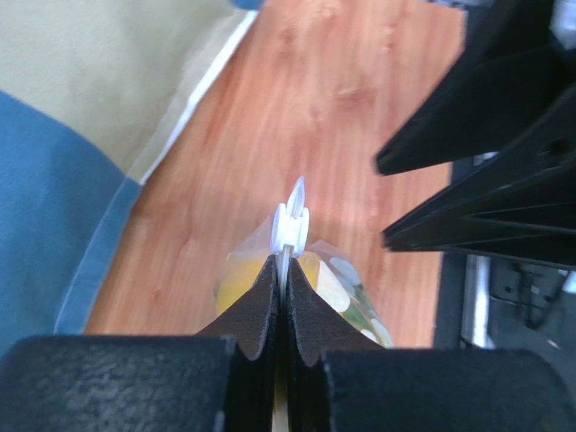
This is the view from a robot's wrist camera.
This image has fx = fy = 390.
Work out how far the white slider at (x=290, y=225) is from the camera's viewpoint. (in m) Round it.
0.12m.
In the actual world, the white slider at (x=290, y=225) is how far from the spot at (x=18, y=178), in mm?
202mm.
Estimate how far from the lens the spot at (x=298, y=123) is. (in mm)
417mm.
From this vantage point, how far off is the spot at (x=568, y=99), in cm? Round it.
11cm.
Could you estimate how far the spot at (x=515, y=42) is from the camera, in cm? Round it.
15cm.
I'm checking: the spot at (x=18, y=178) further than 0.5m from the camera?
No.
